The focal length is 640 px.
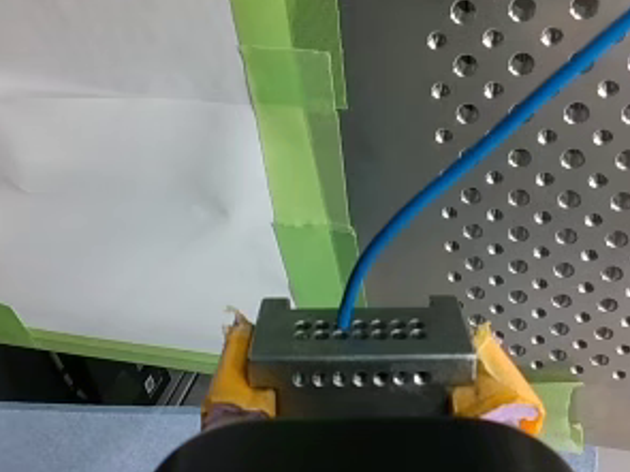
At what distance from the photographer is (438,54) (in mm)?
242

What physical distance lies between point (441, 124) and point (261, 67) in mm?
78

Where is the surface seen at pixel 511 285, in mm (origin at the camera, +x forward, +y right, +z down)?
(305, 95, 24)

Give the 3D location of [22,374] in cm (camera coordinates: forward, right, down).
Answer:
(81.0, -35.9, 17.1)

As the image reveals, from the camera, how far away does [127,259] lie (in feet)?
1.32

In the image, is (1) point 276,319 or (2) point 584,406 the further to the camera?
(2) point 584,406

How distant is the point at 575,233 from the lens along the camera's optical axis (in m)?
0.28

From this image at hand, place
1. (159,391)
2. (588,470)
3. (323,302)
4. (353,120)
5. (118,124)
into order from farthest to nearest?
(159,391) → (588,470) → (323,302) → (118,124) → (353,120)

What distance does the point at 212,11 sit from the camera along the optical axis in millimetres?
267

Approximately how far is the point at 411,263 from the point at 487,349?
0.20 m

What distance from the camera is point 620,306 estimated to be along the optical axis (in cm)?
29.2

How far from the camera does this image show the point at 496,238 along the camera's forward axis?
0.29 m

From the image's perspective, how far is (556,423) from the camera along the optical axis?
1.099ft

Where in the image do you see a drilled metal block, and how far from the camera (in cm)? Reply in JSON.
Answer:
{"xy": [364, 355], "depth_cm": 11.7}

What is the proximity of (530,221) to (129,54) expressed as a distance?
19.4cm

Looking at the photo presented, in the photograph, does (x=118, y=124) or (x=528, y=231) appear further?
(x=118, y=124)

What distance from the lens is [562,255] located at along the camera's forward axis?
0.932 feet

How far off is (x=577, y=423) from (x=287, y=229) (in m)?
0.20
